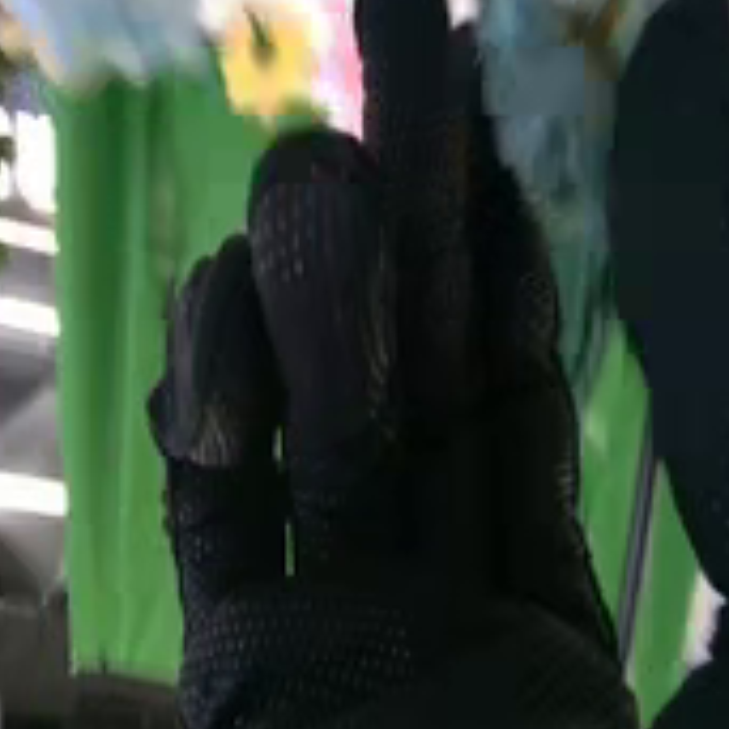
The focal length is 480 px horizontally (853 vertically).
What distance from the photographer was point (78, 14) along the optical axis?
9.1 cm

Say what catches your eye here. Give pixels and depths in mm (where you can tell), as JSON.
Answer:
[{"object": "yellow flower", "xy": [266, 57], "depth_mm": 217}, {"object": "blue flower", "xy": [552, 108]}]

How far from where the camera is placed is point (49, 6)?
0.296 ft

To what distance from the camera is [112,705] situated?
93.43 inches

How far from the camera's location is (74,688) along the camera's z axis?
95.23 inches
